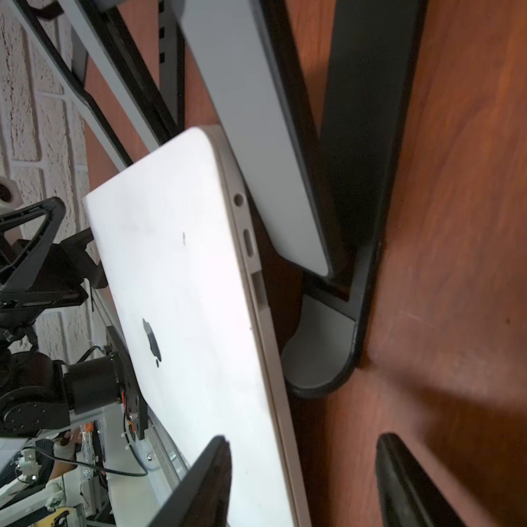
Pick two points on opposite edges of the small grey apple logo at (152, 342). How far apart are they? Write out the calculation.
Real size ≈ 3.0 cm
Edge pixels: (145, 320), (159, 362)
Size in pixels = √((159 - 145)² + (362 - 320)²) = 44 px
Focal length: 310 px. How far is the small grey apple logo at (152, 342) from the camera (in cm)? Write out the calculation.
Distance from the camera = focal length × real size / size in pixels = 310 × 3.0 / 44 = 21.1 cm
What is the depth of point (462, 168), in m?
0.08
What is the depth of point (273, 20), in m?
0.06
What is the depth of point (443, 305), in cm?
9.2
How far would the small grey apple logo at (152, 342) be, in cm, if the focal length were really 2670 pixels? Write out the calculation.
Distance from the camera = focal length × real size / size in pixels = 2670 × 3.0 / 44 = 182.0 cm
